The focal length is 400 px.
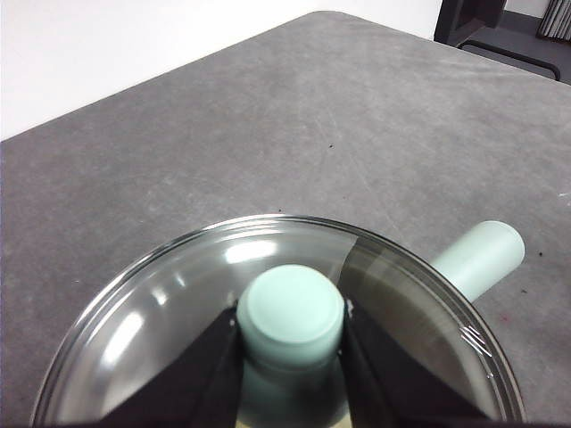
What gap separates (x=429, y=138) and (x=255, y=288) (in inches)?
17.92

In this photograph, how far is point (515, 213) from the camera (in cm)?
41.7

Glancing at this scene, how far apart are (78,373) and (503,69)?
71.1 centimetres

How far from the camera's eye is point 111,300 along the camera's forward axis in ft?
0.508

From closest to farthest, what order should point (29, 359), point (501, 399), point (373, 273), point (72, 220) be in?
point (501, 399) → point (373, 273) → point (29, 359) → point (72, 220)

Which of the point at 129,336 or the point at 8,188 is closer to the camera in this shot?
the point at 129,336

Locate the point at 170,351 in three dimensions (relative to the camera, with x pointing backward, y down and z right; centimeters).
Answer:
(-16.8, 5.7, -5.0)

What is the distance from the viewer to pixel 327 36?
72.0cm

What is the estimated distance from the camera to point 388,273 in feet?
0.586

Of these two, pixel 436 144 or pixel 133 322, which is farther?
pixel 436 144

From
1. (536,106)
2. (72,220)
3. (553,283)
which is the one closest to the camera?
(553,283)

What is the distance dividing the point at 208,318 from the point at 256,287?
3.15 inches

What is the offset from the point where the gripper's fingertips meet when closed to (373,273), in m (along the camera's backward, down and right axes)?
(-0.048, -0.001, 0.036)

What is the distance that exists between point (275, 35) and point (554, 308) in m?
0.599

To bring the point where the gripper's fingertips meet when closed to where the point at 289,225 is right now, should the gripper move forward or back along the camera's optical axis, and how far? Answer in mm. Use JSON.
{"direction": "forward", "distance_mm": 52}

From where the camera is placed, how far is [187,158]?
0.463 metres

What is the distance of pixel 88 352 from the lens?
14.8 centimetres

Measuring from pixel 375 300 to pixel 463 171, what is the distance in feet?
1.111

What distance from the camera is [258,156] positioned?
47.1cm

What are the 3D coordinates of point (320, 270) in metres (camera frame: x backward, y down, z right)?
(-0.186, 0.026, 0.013)

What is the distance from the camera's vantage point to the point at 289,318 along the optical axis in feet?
0.324

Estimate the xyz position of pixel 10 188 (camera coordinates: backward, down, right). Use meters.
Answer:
(-0.417, -0.027, -0.289)

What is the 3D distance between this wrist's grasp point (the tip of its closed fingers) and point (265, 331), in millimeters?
38

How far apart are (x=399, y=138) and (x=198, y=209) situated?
26.5cm

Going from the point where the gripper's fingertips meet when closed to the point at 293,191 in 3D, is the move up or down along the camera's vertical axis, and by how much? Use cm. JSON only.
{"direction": "up", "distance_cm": 5.2}

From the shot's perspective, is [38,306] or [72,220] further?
[72,220]

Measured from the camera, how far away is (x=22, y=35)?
1.439 feet
